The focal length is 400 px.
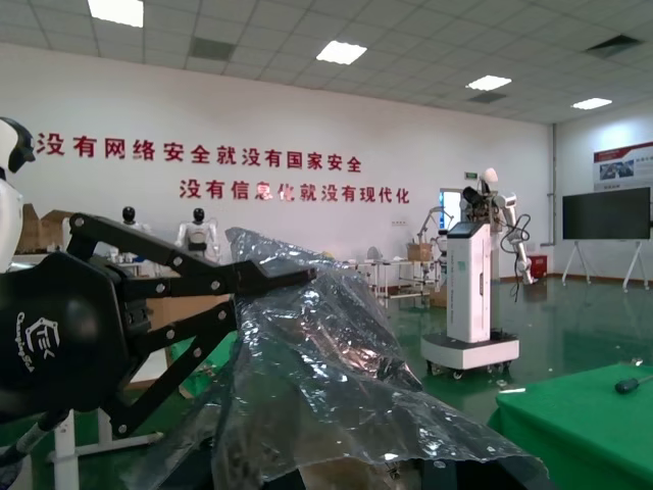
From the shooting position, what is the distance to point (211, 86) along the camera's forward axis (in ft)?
19.076

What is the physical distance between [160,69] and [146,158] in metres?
1.260

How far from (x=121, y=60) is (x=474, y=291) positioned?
5.357 m

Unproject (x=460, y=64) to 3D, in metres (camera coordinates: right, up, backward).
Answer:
(1.873, 2.595, -5.633)

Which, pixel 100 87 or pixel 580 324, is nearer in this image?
pixel 580 324

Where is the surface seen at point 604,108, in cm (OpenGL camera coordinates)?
(502.6, 253.3, -719.9)

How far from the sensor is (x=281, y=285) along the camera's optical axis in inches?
7.71

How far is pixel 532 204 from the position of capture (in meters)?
7.914

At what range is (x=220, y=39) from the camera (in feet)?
15.874

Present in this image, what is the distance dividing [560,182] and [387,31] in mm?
5202

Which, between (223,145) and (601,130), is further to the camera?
(601,130)

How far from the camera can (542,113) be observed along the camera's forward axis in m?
7.586

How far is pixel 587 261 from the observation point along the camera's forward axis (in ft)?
24.106

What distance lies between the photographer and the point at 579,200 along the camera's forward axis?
7375 mm

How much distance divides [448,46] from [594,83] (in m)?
2.859

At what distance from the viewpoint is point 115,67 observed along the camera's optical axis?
210.20 inches

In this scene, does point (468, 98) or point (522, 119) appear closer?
point (468, 98)

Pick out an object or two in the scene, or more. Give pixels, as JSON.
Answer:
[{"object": "bag", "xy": [337, 387]}]
